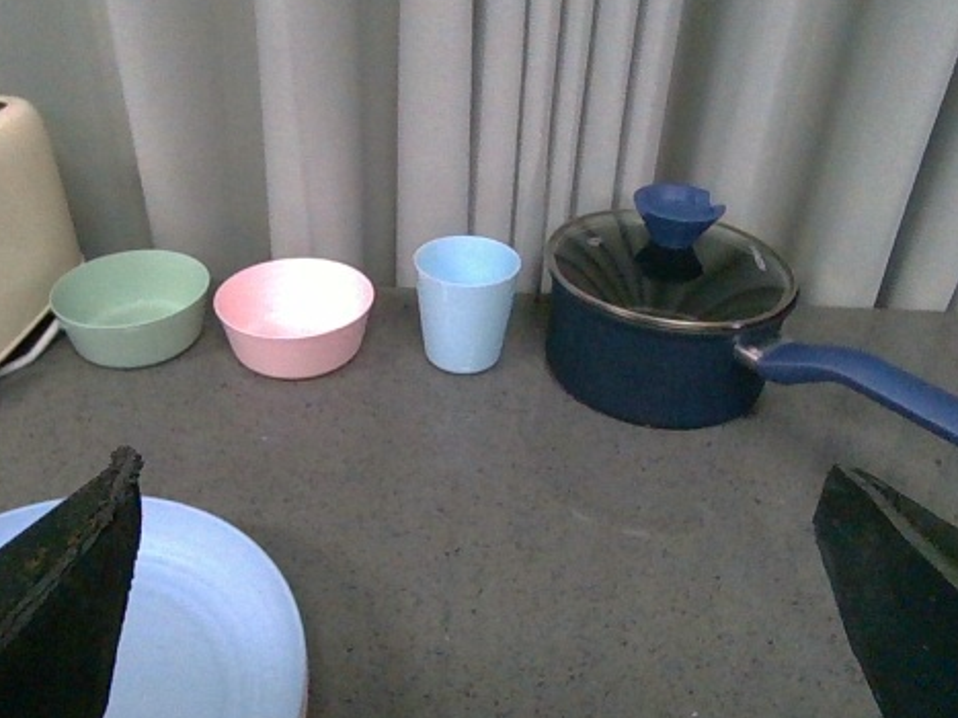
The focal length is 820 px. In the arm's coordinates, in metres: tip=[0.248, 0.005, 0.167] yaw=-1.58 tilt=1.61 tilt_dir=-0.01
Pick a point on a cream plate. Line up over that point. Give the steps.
Cream plate: at (210, 680)
Going straight down, the gripper lands: below the picture
Error right in the picture: about -0.104 m
Error up in the picture: about 0.164 m
Picture right, in the arm's axes = (cos(yaw), sin(yaw)) = (cos(-1.58), sin(-1.58)) = (-0.009, -1.000)
Picture up, in the arm's axes = (-sin(yaw), cos(yaw)) = (1.000, -0.009)
Move = error right * picture right + error up * picture up = -0.104 * (-0.009, -1.000) + 0.164 * (1.000, -0.009) = (0.165, 0.103) m
Goal = tip + move = (0.248, 0.005) + (0.165, 0.103) = (0.413, 0.108) m
Length of the move = sqrt(0.165^2 + 0.103^2) = 0.195 m
Lined up before the move (within 0.02 m)? 0.195 >= 0.02, so no
